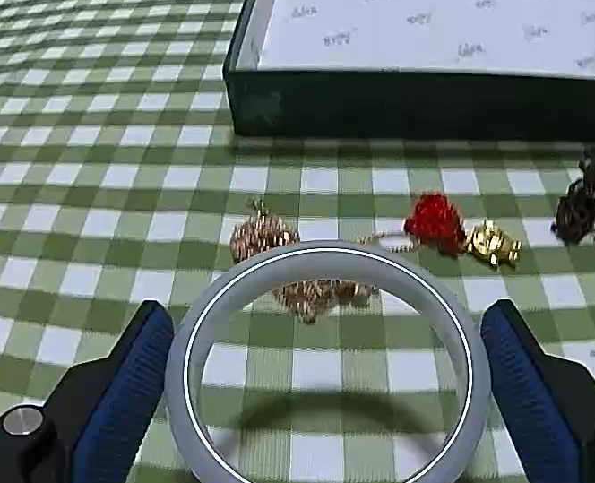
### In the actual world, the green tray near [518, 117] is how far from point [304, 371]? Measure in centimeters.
Close to 14.5 cm.

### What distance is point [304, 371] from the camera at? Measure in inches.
Its depth is about 6.5 in.

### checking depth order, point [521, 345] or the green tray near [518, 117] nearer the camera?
The nearer one is point [521, 345].

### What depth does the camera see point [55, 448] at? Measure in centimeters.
It's roughly 7.1 cm from the lens.

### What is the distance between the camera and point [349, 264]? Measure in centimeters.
Close to 13.3 cm.

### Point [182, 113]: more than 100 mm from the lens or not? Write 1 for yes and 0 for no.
1

